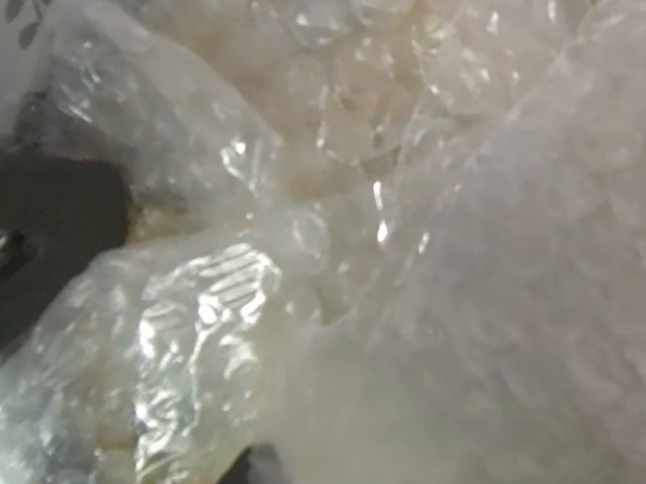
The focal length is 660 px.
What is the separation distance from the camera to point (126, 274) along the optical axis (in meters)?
0.132

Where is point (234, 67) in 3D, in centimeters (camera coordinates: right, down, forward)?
(-1.5, -3.1, 12.6)

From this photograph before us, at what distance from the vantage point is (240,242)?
0.125 m

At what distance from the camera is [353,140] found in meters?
0.119

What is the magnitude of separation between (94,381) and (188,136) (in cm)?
4.5

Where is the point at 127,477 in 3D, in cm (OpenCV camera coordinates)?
(-3.3, 3.8, 14.1)

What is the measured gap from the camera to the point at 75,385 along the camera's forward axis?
0.140 m

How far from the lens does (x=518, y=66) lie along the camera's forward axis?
0.361ft

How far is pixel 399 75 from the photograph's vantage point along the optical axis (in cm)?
11.6

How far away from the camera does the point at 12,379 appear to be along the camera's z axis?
5.75 inches

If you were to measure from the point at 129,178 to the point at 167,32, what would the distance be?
0.086ft

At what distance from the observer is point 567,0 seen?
10.7 centimetres

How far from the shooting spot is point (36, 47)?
0.483 feet

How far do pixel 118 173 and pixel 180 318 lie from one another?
2.6 cm

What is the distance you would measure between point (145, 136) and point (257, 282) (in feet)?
0.108

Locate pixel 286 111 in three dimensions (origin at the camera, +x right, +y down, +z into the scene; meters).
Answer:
(-0.006, -0.023, 0.123)
